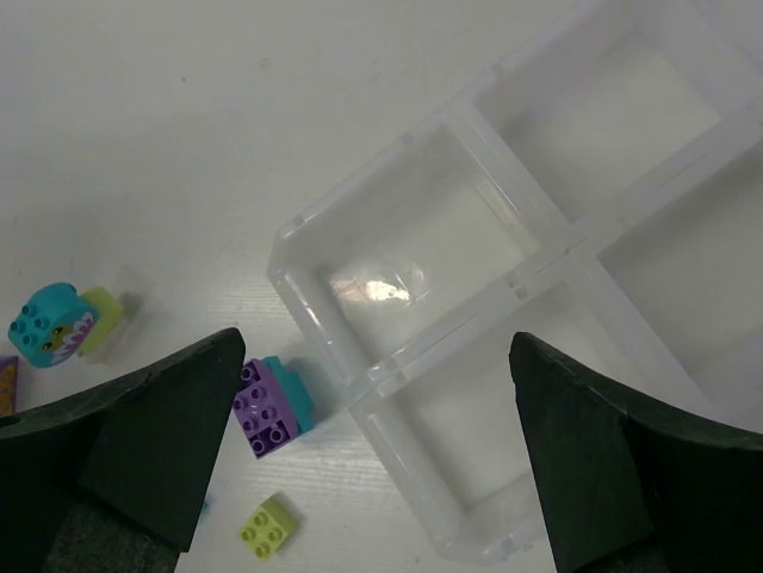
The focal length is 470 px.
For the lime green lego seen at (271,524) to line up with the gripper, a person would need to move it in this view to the right.
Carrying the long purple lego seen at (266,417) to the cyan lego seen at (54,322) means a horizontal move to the left in the frame.
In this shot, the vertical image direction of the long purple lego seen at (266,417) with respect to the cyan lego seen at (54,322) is down.
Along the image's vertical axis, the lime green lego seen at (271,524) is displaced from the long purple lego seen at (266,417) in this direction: down.
